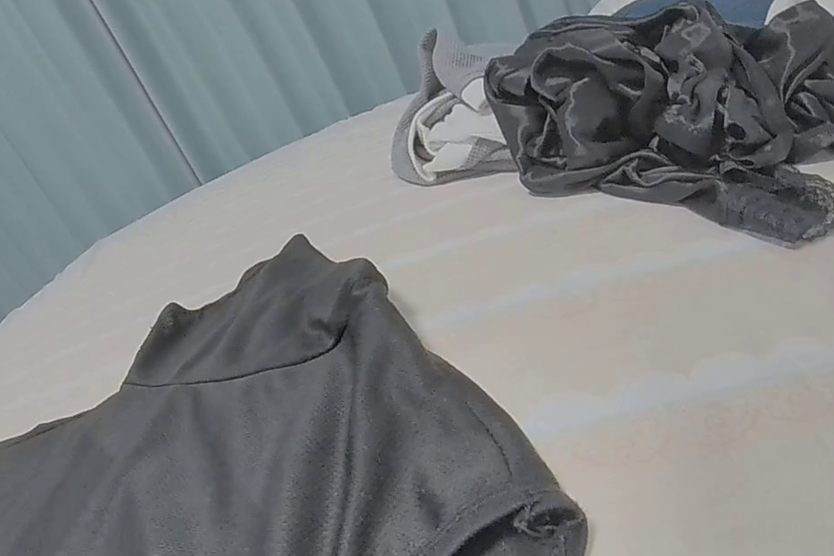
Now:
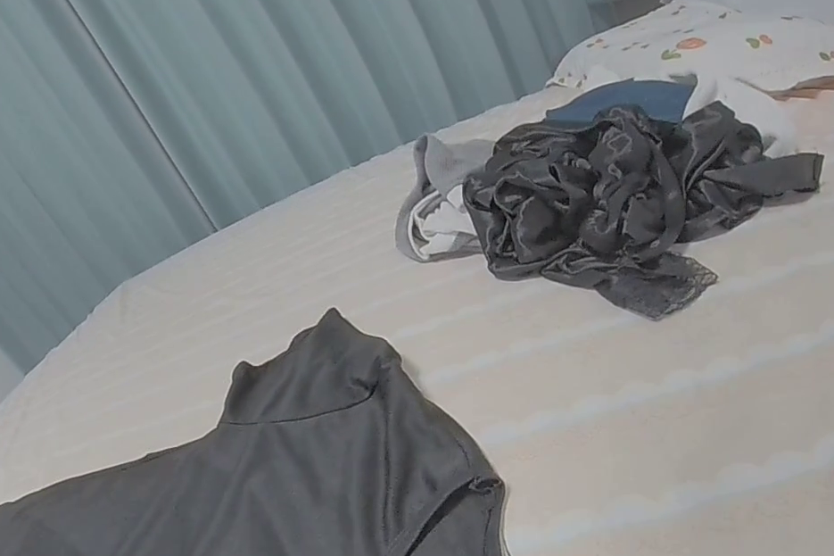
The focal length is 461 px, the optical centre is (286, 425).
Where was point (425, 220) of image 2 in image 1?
[431, 130]
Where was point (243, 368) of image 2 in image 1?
[171, 312]
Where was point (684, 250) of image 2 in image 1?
[799, 168]
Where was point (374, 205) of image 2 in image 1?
[370, 144]
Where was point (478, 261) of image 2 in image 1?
[505, 177]
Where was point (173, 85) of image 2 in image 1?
[162, 29]
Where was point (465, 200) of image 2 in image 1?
[488, 93]
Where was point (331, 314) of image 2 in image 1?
[296, 241]
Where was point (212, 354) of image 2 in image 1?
[152, 302]
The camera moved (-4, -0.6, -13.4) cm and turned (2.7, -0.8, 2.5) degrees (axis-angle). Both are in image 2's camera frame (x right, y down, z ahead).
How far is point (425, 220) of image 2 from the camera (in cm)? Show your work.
Match in image 1: (431, 130)
Lens distortion: too large to triangulate
Depth ~ 48.0 cm
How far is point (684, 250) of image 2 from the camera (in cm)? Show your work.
Match in image 1: (799, 168)
Lens distortion: too large to triangulate
Depth ~ 28.8 cm
